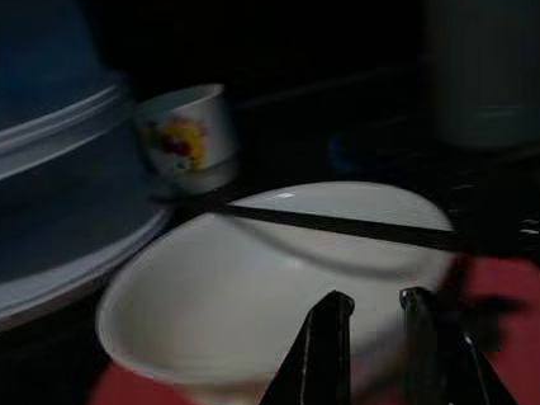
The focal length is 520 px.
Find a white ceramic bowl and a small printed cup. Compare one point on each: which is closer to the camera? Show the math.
White ceramic bowl: at (202, 316), depth ≈ 28.0 cm
Small printed cup: at (185, 126), depth ≈ 46.0 cm
Comparison: 28.0 < 46.0
Closer to the camera: white ceramic bowl
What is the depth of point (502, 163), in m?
0.44
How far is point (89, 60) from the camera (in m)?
0.45
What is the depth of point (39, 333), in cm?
33.7
